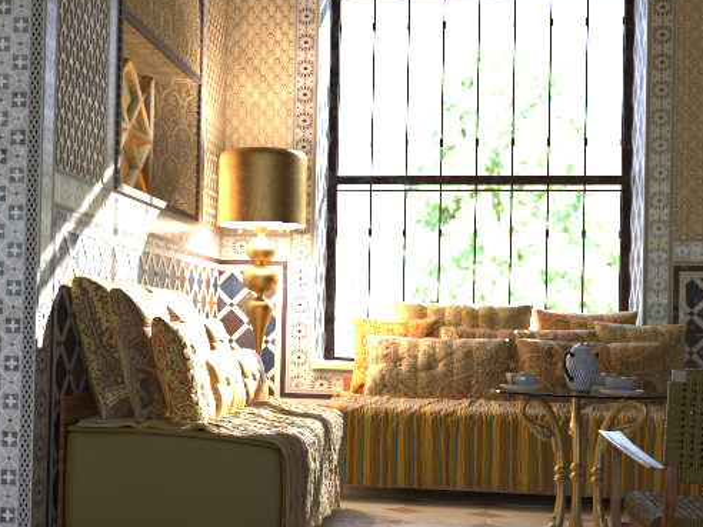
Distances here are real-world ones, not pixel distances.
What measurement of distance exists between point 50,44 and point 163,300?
2.19m

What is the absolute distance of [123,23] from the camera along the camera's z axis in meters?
8.08

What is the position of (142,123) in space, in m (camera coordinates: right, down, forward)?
(-1.62, -1.09, 9.72)

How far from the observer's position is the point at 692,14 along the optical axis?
11.2m

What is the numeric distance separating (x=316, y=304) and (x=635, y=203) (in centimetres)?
300

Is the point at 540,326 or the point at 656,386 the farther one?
the point at 540,326

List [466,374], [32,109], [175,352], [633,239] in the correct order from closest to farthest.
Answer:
[32,109] → [175,352] → [466,374] → [633,239]

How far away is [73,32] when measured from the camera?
23.4 feet

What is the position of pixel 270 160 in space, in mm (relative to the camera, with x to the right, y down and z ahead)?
(-661, -837, 10328)

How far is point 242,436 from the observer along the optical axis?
6701 mm

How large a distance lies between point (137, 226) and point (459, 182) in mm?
4473

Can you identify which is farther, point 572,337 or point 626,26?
point 626,26

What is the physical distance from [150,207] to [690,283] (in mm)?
4824

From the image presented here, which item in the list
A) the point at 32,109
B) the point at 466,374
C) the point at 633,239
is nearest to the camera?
the point at 32,109

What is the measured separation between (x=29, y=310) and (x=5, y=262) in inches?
11.6

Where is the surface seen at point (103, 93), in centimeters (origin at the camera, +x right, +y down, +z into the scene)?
(-152, -105, 771)

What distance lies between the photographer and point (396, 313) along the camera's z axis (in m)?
11.2

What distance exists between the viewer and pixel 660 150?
11.2m

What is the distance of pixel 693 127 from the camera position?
11142 millimetres

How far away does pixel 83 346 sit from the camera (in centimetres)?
712

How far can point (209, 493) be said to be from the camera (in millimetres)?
6686

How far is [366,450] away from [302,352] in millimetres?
1669

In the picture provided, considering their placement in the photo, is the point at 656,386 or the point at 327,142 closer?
the point at 656,386
